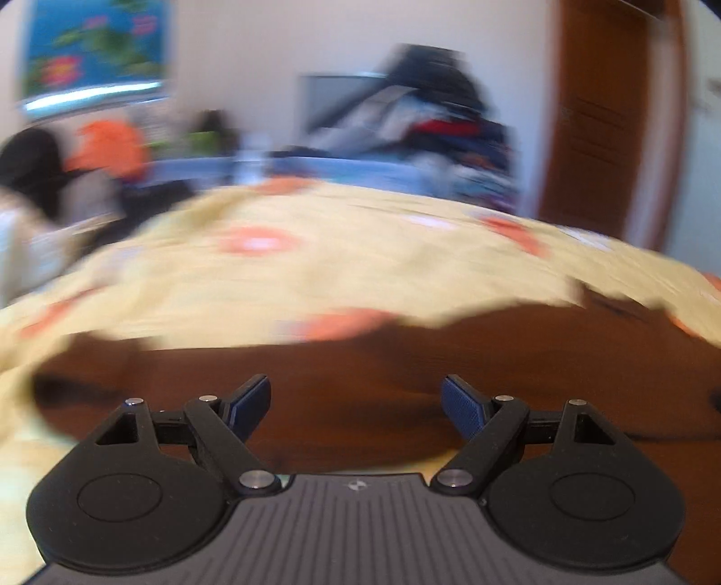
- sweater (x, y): (405, 355)
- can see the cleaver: no
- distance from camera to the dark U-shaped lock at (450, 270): not visible
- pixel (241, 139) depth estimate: 2.40m
